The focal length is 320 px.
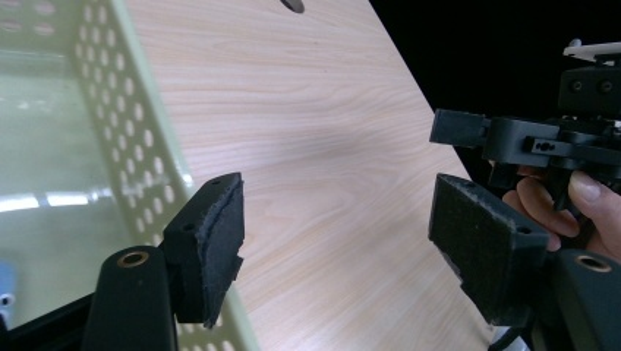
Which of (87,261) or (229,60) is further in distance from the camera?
(229,60)

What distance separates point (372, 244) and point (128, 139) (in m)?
0.245

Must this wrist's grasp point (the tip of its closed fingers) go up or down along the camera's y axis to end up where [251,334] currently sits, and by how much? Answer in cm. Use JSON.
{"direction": "down", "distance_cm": 5.9}

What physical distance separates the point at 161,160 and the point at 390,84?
0.440m

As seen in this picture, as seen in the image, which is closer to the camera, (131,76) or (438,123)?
(131,76)

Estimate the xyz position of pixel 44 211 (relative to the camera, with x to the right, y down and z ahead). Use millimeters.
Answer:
(-146, 20, 173)

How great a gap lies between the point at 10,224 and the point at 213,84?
0.582ft

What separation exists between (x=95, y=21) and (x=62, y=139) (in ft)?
0.241

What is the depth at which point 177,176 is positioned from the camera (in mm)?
144

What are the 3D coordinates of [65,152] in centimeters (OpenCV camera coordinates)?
(-14.8, -1.4, 19.0)

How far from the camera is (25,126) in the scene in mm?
183

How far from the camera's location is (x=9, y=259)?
0.518 feet

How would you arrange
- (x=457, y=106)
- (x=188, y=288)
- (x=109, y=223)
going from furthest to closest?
1. (x=457, y=106)
2. (x=109, y=223)
3. (x=188, y=288)

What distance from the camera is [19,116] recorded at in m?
0.183

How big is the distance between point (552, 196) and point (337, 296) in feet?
0.588

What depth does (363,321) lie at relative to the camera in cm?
28.0

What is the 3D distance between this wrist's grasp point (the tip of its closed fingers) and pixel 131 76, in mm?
123

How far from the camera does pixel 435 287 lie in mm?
366

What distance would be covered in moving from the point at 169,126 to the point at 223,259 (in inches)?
3.35

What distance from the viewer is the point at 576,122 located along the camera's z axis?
8.94 inches

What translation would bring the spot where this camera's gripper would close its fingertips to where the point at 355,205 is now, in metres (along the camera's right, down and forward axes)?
(0.038, 0.024, 0.225)

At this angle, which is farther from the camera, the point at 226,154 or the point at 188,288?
the point at 226,154

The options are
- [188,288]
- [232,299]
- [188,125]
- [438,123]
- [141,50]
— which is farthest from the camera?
[188,125]

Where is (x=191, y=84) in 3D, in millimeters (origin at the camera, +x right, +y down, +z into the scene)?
(-103, -79, 272)

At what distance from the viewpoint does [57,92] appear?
7.91 inches

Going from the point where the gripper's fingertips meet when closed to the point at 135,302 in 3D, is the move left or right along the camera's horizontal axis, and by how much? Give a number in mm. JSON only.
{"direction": "left", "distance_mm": 43}

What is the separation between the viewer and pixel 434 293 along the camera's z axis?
35.9 cm
